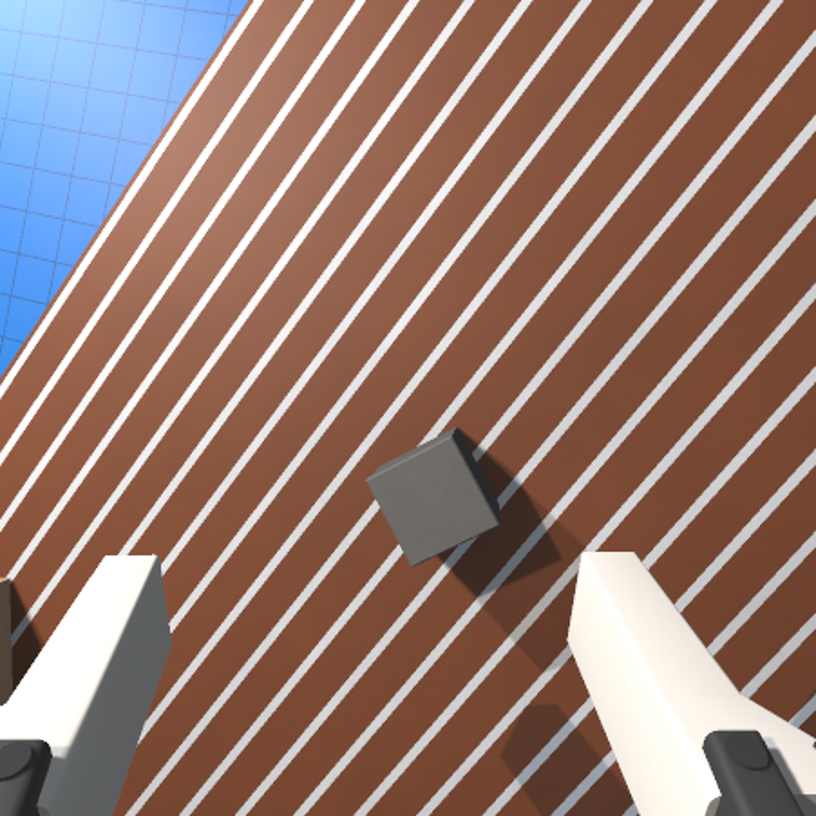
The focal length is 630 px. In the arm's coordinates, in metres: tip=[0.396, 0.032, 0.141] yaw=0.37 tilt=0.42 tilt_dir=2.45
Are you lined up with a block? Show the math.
Block: at (435, 496)
Where the gripper would land: (416, 513)
Gap right in the picture ≈ 0.005 m
Gap up in the picture ≈ 0.005 m
Picture right, in the arm's axes = (cos(yaw), sin(yaw)) = (cos(0.37), sin(0.37)) = (0.932, 0.362)
Picture up, in the arm's axes = (-sin(yaw), cos(yaw)) = (-0.362, 0.932)
Move = gap right · picture right + gap up · picture up = 0.005 · (0.932, 0.362) + 0.005 · (-0.362, 0.932) = (0.003, 0.006) m
Target = tip + move = (0.396, 0.032) + (0.003, 0.006) = (0.399, 0.038) m
Distance to move = √(0.003² + 0.006²) = 0.007 m
Lined up (within 0.02 m)? 0.007 < 0.02, so yes
